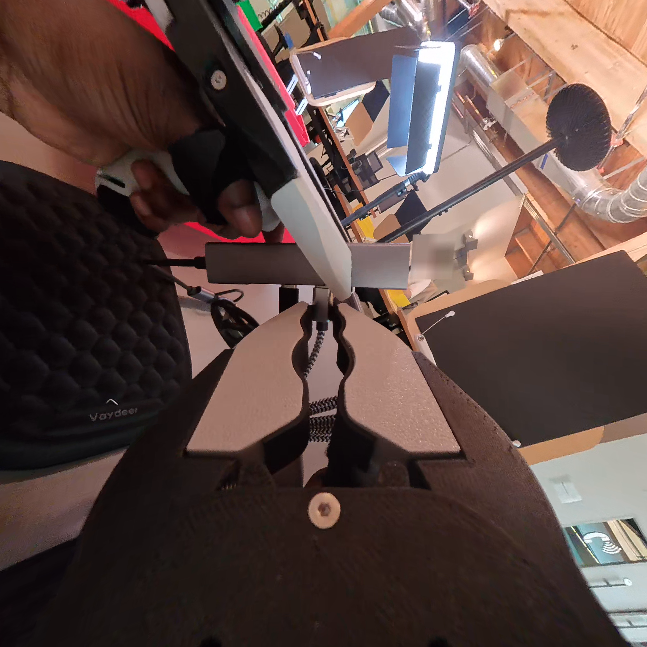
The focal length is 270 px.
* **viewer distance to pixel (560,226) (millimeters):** 3740
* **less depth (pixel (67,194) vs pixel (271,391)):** pixel (271,391)
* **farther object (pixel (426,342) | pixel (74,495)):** pixel (426,342)
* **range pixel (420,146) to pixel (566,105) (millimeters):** 1238
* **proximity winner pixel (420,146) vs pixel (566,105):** pixel (420,146)
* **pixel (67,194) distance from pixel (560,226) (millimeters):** 5103
